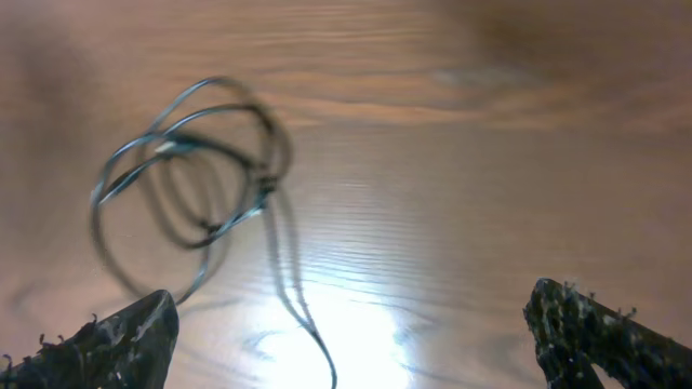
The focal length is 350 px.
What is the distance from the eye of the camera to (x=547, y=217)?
298 millimetres

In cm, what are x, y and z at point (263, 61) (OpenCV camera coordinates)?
(-7.8, -13.0, 34.4)

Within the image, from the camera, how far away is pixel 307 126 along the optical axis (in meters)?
0.337

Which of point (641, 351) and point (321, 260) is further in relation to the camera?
point (321, 260)

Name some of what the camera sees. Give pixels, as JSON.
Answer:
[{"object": "black cable", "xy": [200, 172]}]

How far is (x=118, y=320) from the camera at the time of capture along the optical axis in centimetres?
7.4

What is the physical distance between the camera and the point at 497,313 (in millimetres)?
308

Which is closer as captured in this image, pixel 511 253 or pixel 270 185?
pixel 511 253

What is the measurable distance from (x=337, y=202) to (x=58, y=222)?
0.327 m

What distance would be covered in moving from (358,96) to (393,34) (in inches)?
2.53

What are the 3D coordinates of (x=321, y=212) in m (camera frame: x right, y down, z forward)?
(-0.020, 0.019, 0.337)

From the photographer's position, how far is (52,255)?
40.0 centimetres

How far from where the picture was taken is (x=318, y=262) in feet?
1.111

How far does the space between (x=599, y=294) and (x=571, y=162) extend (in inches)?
4.46

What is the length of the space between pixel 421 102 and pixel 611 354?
0.275 m

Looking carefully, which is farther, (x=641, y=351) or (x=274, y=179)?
(x=274, y=179)

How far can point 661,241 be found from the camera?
28.2 cm

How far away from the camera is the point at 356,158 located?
12.95 inches
